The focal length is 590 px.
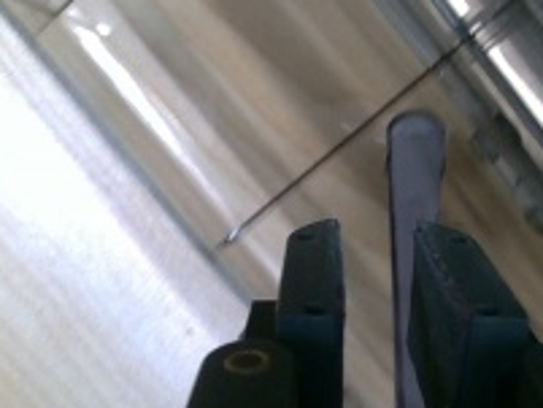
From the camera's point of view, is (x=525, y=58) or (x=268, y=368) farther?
(x=525, y=58)

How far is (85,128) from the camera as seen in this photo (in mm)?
189

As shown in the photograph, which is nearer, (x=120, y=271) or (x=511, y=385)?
(x=511, y=385)

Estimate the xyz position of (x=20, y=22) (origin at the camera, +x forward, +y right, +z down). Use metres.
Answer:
(0.191, -0.076, -0.055)

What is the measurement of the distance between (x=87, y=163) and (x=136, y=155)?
15 mm

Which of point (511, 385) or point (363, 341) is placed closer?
point (511, 385)

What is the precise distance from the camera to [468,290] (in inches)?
3.04

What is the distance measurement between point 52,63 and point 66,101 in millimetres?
12

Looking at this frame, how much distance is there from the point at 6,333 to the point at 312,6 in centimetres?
14.0

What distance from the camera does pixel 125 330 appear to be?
189 mm

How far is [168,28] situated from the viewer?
18.6 centimetres

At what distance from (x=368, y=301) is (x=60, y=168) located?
0.342ft

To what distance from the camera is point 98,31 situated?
7.42 inches

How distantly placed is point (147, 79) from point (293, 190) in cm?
5.6

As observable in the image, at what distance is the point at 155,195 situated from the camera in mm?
187

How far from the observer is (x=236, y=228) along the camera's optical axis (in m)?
0.184

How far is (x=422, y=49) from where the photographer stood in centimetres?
17.7

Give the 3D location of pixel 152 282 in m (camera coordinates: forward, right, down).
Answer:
(0.187, -0.037, 0.025)

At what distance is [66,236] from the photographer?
0.190 metres

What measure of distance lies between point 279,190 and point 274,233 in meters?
0.013

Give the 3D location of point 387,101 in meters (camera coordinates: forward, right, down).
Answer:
(0.178, 0.035, -0.031)
